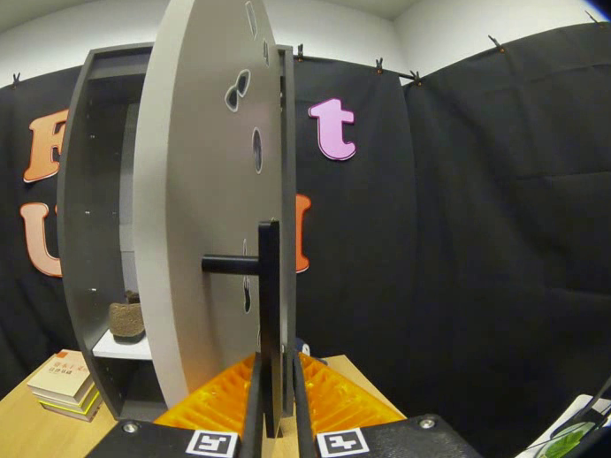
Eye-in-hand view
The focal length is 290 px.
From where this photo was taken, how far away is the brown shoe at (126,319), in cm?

39.7 cm.

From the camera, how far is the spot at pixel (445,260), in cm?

99.4 cm.

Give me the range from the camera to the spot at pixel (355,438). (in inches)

2.5 in.

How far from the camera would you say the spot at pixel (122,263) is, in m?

0.567 m.

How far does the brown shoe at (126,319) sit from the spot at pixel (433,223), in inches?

40.6 in.

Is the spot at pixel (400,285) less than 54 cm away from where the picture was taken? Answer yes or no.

No.

